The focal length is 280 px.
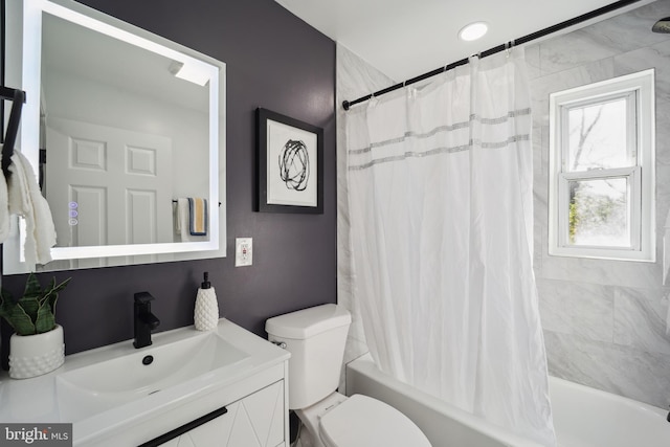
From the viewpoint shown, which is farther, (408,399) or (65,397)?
(408,399)

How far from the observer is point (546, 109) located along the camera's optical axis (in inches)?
73.8

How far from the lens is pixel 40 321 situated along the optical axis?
0.79 m

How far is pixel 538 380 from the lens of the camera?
43.9 inches

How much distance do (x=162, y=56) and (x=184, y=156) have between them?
41 cm

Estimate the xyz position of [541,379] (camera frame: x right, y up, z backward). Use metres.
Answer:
(0.83, -0.63, -1.11)

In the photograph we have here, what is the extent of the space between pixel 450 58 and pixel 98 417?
8.35 ft

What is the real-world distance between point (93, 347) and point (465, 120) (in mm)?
1741

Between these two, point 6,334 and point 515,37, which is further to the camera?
point 515,37

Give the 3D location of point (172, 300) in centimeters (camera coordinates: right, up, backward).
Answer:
(-66, -31, -111)

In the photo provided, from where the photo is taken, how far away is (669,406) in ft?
4.83

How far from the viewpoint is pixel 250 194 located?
1.37 metres

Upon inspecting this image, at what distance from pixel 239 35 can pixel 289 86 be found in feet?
1.08

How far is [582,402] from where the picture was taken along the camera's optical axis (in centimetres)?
166

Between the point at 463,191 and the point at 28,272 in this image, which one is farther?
the point at 463,191

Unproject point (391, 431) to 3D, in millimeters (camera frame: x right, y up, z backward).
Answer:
(237, -882, -1166)

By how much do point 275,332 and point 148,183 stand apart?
852mm

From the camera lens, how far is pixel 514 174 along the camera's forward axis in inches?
45.2

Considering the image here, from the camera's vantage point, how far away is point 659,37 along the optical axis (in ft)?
4.96

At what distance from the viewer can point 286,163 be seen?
151 cm

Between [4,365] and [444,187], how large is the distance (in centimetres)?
169

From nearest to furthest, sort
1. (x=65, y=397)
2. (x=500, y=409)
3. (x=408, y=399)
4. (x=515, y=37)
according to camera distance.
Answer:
(x=65, y=397), (x=500, y=409), (x=408, y=399), (x=515, y=37)

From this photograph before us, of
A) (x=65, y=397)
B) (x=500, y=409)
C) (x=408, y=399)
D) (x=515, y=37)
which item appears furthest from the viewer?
(x=515, y=37)
